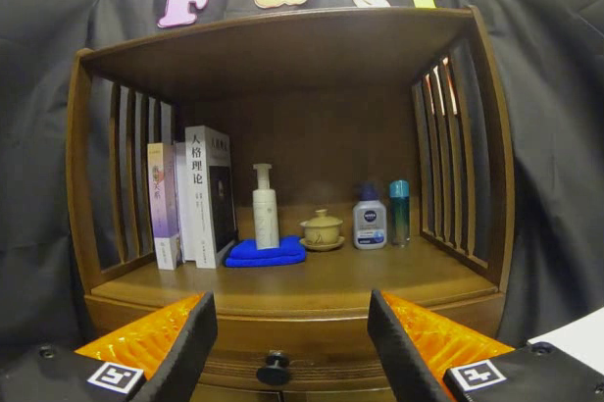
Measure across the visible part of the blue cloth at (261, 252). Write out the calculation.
Physical size ≈ 12.5 cm
Opposite edges: (229, 255), (304, 249)
Size in the image = √((304 − 229)² + (255 − 249)²) = 75 px
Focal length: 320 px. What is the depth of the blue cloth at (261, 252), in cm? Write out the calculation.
Depth = focal length × physical size ÷ size in the image = 320 × 12.5 ÷ 75 = 53.3 cm
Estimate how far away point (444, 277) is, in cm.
36.8
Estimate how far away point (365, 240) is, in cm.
56.4
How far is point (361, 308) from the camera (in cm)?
31.9
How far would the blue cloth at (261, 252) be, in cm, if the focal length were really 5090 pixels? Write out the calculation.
Depth = focal length × physical size ÷ size in the image = 5090 × 12.5 ÷ 75 = 848.3 cm
